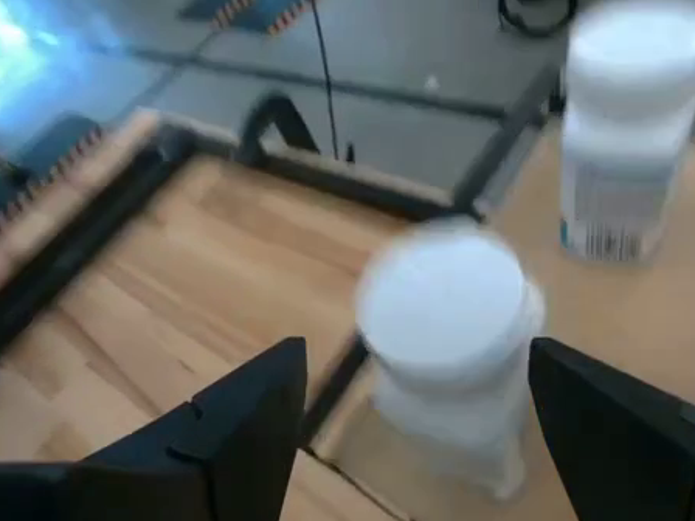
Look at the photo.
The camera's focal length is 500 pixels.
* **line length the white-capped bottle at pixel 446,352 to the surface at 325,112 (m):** 2.20
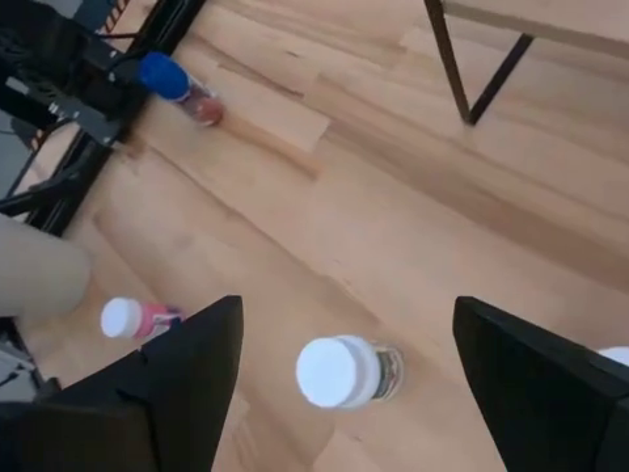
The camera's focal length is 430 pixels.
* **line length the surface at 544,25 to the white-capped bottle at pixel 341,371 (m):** 0.22
